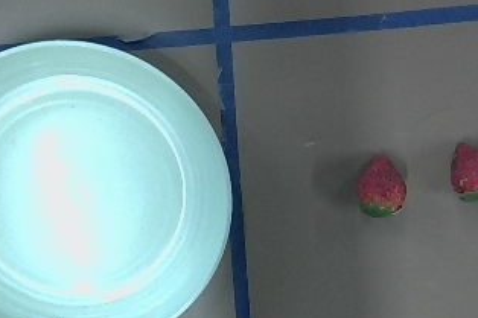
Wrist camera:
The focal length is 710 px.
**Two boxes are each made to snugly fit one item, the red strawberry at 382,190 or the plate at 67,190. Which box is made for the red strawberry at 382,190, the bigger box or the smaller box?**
the smaller box

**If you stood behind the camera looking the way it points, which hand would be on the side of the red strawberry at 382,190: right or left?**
right

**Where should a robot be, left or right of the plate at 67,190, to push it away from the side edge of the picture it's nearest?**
left

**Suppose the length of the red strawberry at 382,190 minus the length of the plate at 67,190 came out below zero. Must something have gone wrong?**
no

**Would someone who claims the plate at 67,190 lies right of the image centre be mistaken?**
yes

